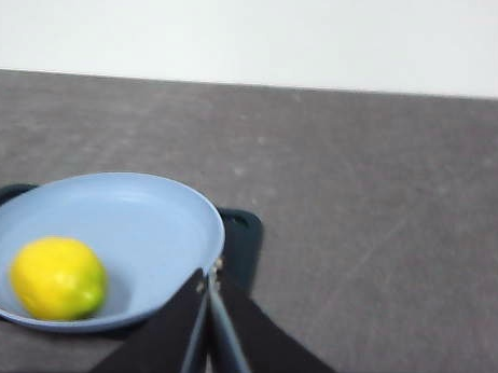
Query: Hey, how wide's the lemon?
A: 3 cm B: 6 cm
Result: B
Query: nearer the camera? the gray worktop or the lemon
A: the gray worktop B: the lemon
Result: B
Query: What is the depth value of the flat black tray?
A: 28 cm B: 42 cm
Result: B
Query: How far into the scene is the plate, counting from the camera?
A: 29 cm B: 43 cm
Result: B
